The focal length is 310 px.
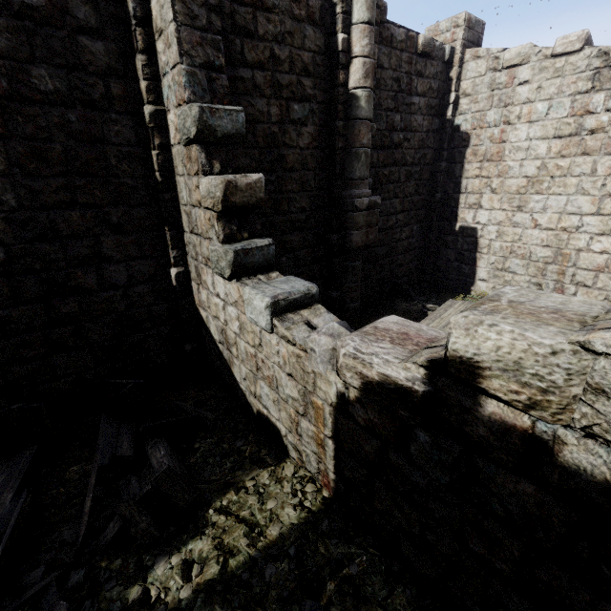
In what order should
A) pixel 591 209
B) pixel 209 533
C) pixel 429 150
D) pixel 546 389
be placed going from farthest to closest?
pixel 429 150 > pixel 591 209 > pixel 209 533 > pixel 546 389

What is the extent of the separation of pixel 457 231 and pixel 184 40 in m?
9.74

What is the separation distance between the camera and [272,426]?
4.63 m

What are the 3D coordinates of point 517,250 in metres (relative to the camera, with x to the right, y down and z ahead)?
(6.64, -1.72, 9.55)

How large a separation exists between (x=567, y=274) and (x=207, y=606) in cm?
1091

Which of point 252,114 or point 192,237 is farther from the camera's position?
point 252,114

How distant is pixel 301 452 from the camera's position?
412 centimetres

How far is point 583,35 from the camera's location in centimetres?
739

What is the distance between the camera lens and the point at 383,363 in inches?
98.0

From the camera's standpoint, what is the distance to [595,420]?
1.53 metres

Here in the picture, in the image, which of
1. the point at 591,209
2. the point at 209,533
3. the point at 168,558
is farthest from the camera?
the point at 591,209

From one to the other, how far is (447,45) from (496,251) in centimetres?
647

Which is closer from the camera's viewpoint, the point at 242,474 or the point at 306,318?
the point at 306,318

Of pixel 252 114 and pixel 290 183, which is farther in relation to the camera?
pixel 290 183

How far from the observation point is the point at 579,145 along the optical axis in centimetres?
791

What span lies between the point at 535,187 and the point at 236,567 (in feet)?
36.4

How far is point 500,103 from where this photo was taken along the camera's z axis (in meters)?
9.00

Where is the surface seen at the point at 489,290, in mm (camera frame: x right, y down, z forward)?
(6340, -510, 10539)

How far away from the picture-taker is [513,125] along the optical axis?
350 inches

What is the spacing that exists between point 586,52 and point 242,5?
822cm

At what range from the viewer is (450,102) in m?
9.79

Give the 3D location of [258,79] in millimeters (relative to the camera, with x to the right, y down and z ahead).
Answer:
(-952, -4547, 6152)

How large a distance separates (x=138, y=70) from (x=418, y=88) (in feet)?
25.7
